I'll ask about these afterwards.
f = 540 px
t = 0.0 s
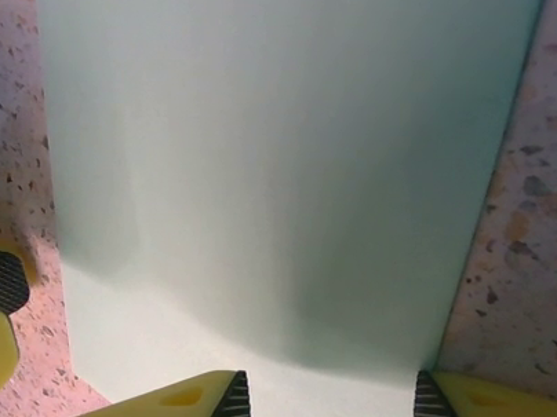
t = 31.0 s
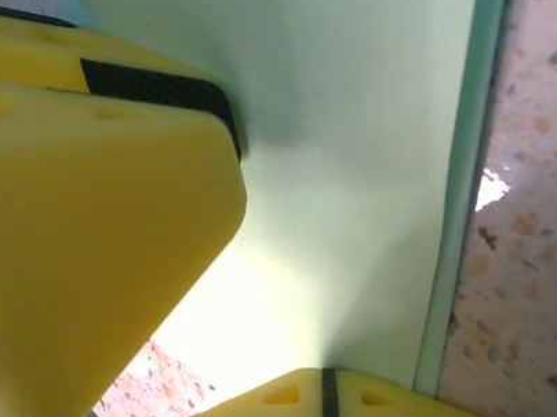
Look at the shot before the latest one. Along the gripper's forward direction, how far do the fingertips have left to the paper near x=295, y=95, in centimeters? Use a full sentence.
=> Looking down the gripper's axis, the fingertips are behind the paper near x=295, y=95 by 1.6 centimetres.
